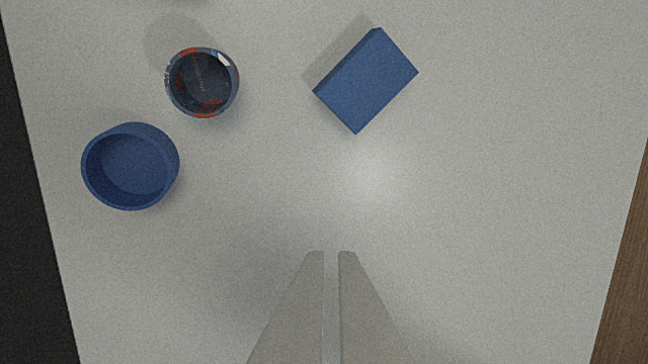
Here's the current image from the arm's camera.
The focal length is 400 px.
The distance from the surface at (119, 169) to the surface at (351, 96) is 0.204 m.
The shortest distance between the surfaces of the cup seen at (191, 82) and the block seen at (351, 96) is 0.059 m.
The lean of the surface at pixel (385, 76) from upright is 90 degrees.
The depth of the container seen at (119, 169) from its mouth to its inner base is 0.030 m.
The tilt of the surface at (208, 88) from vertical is 90 degrees.
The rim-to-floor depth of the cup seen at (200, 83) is 0.047 m.
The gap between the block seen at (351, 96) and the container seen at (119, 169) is 0.125 m.
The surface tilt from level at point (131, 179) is 0 degrees.
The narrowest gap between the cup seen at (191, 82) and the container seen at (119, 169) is 0.036 m.
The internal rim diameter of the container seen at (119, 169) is 0.060 m.
